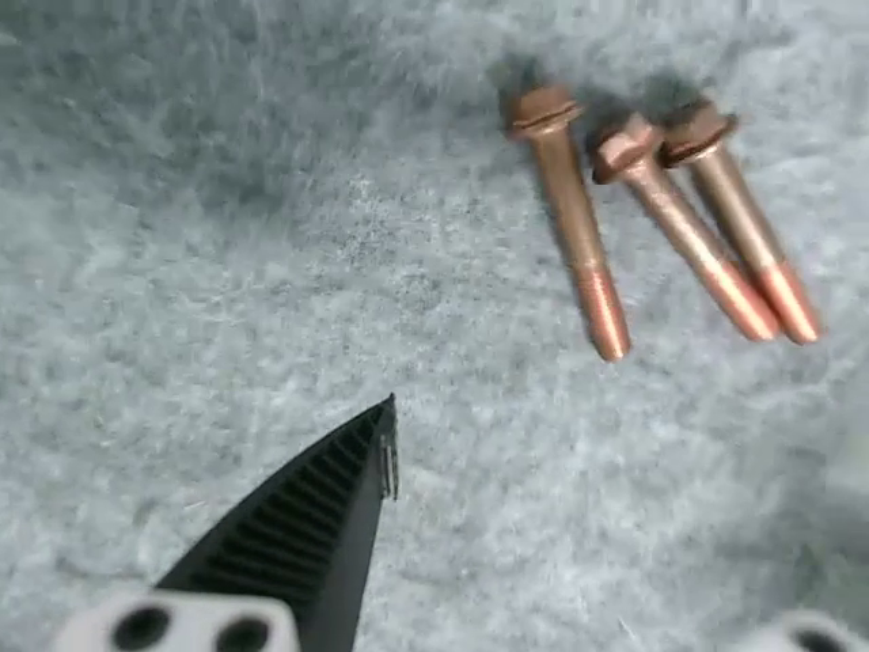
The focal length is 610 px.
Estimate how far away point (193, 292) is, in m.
0.165
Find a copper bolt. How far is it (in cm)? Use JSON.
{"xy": [695, 136], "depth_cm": 15.1}
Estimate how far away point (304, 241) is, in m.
0.165
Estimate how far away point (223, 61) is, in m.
0.156
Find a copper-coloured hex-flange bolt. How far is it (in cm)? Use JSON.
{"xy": [545, 112], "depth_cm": 14.9}
